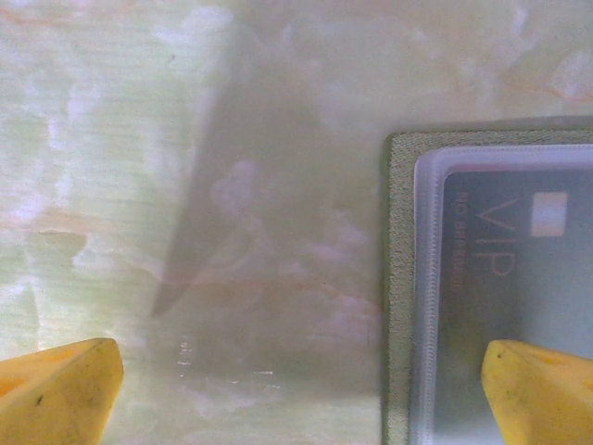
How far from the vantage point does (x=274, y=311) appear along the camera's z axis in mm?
100

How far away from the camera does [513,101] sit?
9.5cm

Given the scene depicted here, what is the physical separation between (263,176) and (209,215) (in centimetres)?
1.7

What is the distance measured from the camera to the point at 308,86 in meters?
0.092

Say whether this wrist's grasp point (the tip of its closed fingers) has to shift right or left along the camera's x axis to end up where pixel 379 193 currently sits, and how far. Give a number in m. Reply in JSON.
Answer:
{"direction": "right", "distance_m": 0.021}

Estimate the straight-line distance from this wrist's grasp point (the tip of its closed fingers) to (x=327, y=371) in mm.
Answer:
16

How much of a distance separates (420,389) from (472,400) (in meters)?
0.015

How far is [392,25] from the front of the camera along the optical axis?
0.091 m

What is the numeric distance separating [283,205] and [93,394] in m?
0.064

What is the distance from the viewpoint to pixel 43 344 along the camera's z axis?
9.8 cm

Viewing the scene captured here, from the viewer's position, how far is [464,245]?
0.093m

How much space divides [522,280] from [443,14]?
0.072 m

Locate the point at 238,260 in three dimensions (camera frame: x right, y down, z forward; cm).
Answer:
(-1.5, 1.0, 9.7)

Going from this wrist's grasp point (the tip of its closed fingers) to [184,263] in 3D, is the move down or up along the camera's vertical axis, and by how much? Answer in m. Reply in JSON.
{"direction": "up", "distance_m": 0.019}

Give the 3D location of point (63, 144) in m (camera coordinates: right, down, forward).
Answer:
(-0.059, -0.020, 0.092)

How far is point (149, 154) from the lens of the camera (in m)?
0.093

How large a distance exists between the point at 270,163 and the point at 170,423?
78 mm

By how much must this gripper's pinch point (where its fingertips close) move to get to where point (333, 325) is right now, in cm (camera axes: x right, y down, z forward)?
(0.9, -0.1, 0.6)

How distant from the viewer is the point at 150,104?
9.1 centimetres

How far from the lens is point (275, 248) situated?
0.097 meters

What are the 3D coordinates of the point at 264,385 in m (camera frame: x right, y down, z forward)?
(-0.009, 0.046, 0.102)
